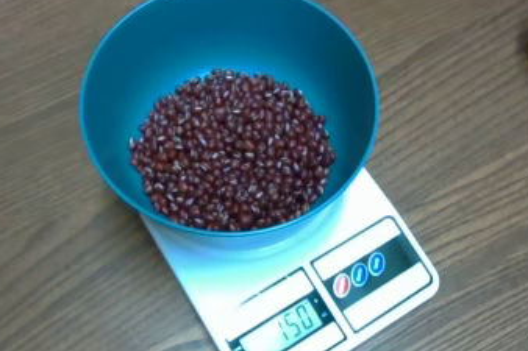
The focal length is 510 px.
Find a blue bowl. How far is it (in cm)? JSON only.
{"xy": [246, 27], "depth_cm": 33.4}
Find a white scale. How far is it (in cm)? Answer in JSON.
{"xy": [297, 298], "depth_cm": 33.3}
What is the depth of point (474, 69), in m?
0.425
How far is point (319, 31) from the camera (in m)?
0.317
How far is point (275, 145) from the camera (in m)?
0.329
